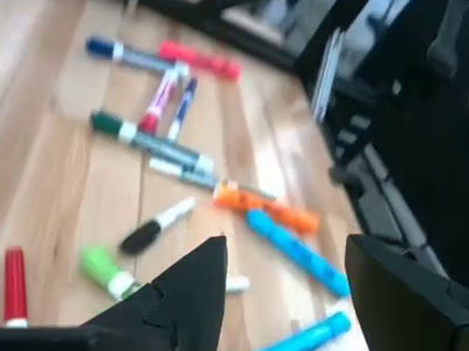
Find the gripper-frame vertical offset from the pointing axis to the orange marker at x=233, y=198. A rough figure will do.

8 centimetres down

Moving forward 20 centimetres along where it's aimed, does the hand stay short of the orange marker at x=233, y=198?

yes

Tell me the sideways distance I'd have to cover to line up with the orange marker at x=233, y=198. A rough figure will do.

3 centimetres to the left

